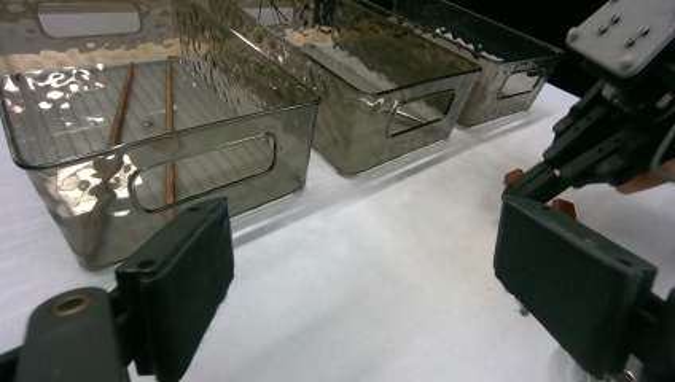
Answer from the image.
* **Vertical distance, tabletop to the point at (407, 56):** 52 millimetres.
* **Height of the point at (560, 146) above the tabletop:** 66 millimetres.
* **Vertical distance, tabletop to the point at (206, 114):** 0 millimetres.
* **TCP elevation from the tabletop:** 99 millimetres.
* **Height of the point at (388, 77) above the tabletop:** 19 millimetres.
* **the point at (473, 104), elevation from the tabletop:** 32 millimetres.
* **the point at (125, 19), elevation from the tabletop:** 44 millimetres.
